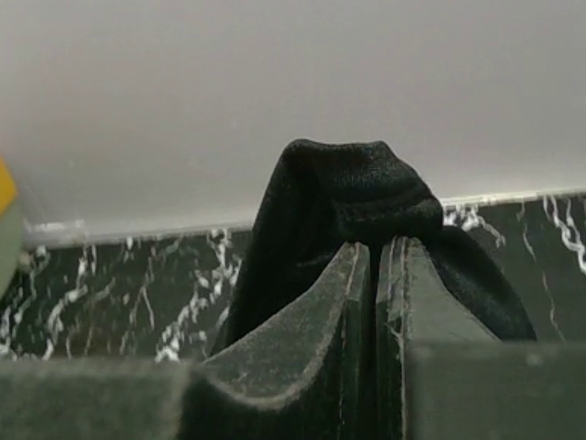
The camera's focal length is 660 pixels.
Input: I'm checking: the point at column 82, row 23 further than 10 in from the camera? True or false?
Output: true
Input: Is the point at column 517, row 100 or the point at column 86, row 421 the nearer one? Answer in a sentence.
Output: In this photo, of the point at column 517, row 100 and the point at column 86, row 421, the one closer to the camera is the point at column 86, row 421.
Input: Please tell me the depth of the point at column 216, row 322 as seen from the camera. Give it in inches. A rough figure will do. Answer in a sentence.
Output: From the lens, the point at column 216, row 322 is about 28 in away.
